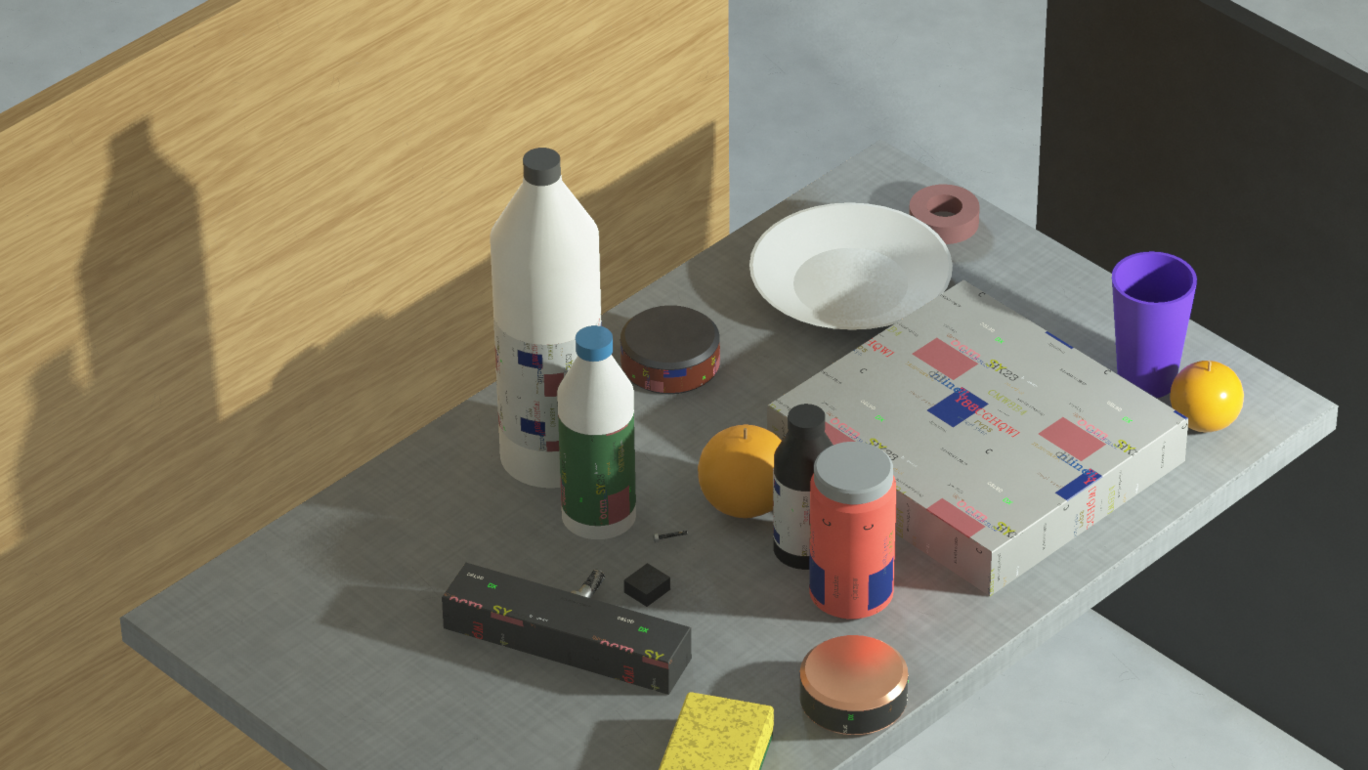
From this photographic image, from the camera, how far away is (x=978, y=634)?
3744 mm

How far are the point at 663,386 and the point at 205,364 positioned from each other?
0.402 m

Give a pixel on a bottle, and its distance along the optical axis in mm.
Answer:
[796, 483], 3746 mm

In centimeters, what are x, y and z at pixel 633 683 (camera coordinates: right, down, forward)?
(-4.0, 23.7, 370.2)

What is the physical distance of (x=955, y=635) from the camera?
3.743 metres

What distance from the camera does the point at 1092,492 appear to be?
3816 mm

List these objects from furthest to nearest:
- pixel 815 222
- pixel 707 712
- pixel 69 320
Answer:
pixel 815 222 > pixel 69 320 > pixel 707 712

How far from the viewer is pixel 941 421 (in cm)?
387.0

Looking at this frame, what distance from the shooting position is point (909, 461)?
12.570 feet

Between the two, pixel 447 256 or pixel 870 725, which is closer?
pixel 870 725

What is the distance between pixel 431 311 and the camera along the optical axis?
4229 millimetres

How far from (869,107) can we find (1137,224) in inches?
40.86

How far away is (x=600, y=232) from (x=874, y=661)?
81.0 centimetres

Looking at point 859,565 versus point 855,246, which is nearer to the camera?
point 859,565

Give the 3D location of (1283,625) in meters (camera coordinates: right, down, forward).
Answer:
(0.584, 0.235, 4.549)

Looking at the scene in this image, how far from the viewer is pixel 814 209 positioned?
412.8 cm

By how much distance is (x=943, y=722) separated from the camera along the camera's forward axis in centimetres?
464.3

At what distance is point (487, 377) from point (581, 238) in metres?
0.613
